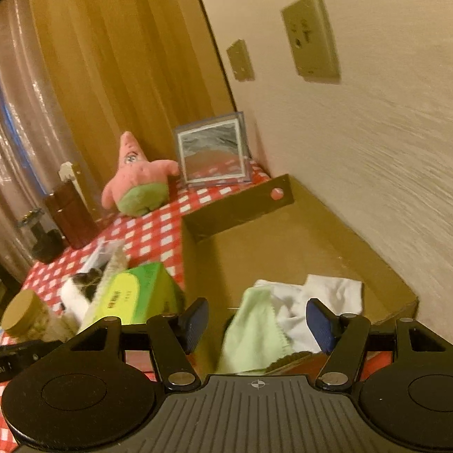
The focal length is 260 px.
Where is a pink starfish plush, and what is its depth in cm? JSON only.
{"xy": [139, 187], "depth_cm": 62.4}
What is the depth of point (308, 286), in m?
0.312
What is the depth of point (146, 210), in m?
0.675
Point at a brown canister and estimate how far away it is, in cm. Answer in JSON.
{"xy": [67, 209], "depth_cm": 60.4}
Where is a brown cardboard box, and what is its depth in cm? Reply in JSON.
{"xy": [247, 236], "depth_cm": 46.4}
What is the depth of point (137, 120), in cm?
66.3
